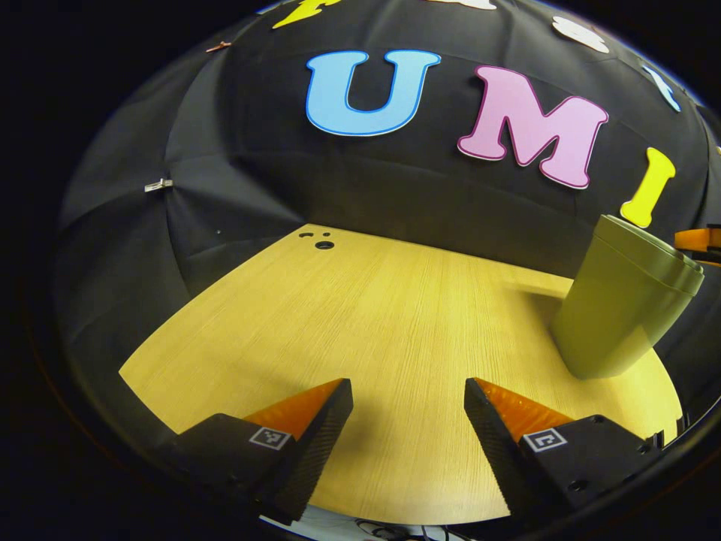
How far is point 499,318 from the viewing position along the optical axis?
1.455ft

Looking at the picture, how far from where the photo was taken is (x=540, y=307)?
47.8 centimetres

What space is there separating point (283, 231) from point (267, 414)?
0.763 meters

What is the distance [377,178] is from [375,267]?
0.268 meters

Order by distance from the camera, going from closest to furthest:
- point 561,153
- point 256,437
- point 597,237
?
point 256,437
point 597,237
point 561,153

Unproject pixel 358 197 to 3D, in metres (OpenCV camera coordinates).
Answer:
(-0.011, -0.233, 0.656)

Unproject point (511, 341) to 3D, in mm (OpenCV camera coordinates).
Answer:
(287, 158, 380)

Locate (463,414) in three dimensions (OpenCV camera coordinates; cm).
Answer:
(13.3, 22.8, 25.4)

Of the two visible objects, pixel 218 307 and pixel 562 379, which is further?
pixel 218 307

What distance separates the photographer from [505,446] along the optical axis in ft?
0.198

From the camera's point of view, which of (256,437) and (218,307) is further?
(218,307)

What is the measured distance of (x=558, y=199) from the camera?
1.452 feet

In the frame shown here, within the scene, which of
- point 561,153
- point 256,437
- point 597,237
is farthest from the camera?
point 561,153

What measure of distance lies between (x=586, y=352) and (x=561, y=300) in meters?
0.314

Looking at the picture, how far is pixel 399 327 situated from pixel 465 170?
448mm

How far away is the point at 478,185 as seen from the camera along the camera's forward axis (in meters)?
0.518

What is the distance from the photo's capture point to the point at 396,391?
0.978ft

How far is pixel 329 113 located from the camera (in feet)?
1.589

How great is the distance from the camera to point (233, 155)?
2.005 ft

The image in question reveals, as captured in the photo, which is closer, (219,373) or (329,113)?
(219,373)

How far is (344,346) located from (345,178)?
1.613ft

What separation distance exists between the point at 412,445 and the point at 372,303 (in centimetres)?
31.4

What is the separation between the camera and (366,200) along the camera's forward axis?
2.157 feet
